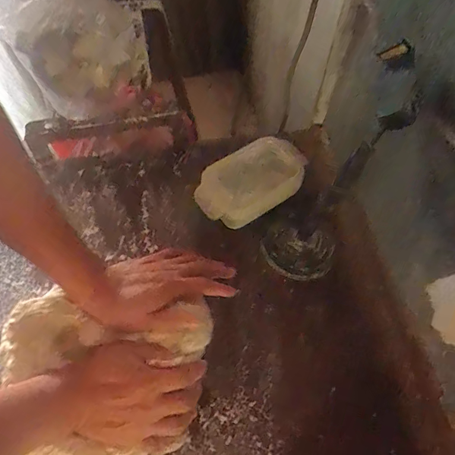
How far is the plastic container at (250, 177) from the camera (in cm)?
56.1
